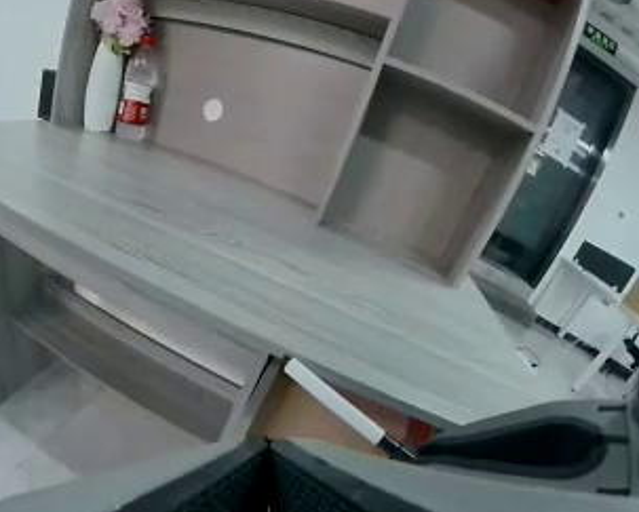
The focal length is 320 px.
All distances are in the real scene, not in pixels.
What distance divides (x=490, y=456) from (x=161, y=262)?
27.7 centimetres

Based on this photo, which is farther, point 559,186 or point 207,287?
point 559,186

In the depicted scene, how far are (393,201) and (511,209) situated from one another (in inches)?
124.14

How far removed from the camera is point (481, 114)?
479 mm

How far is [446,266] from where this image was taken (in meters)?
0.59

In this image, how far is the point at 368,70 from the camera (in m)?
0.55

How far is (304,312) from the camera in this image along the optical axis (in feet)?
0.90

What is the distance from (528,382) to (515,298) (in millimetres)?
3420

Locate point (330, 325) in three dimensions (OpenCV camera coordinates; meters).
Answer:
(0.010, 0.060, 0.274)

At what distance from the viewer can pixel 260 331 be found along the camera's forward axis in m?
0.23

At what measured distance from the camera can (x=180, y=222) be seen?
338 mm

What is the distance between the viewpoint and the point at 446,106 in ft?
1.77

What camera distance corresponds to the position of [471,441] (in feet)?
0.49

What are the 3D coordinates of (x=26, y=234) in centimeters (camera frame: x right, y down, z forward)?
(-33.4, -3.2, 27.7)

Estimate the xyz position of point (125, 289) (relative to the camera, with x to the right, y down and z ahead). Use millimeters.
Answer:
(-186, 30, 270)

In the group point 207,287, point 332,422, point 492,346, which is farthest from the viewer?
point 492,346

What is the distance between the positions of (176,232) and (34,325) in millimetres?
605

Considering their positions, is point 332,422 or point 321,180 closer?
point 332,422

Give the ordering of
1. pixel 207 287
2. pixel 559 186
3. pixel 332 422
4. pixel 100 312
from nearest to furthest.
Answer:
pixel 207 287
pixel 332 422
pixel 100 312
pixel 559 186

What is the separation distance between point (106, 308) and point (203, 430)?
393mm

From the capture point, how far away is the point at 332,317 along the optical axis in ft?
0.94

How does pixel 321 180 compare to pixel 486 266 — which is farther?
pixel 486 266

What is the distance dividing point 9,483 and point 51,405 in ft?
0.83
